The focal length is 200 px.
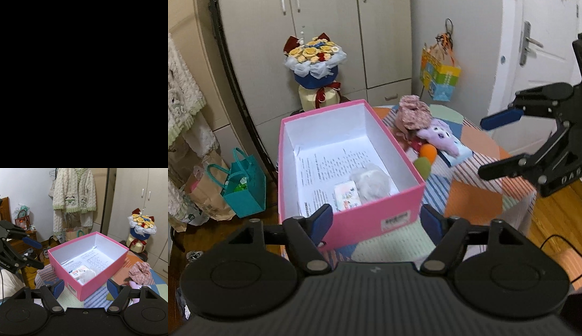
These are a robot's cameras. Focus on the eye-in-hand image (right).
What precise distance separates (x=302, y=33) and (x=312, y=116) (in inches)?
25.09

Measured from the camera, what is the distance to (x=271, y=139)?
105.9cm

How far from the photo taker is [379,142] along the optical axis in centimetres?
43.3

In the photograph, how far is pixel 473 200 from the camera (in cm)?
36.8

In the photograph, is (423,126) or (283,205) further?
(423,126)

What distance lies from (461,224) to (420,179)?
0.610ft

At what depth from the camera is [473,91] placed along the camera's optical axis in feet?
2.636

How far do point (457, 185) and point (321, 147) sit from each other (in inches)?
13.39

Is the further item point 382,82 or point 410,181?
point 382,82

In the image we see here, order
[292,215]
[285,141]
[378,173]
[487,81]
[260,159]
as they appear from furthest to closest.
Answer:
[260,159] → [487,81] → [285,141] → [378,173] → [292,215]

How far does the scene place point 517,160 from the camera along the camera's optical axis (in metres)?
0.136

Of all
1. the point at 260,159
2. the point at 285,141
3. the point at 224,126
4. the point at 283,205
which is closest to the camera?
the point at 283,205

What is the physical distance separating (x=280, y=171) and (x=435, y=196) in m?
0.292

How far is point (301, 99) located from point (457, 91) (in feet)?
2.560

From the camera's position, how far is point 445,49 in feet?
2.689

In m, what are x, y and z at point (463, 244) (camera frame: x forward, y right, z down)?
(0.079, 0.040, 0.035)

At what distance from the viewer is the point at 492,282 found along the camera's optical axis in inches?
1.88

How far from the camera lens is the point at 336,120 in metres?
0.466

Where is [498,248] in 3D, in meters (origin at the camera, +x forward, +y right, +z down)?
(0.064, 0.049, 0.032)

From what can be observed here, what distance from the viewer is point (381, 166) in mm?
443

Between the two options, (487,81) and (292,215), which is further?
(487,81)

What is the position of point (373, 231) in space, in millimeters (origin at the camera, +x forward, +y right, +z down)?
(305, -3, 101)

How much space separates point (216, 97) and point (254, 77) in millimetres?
301
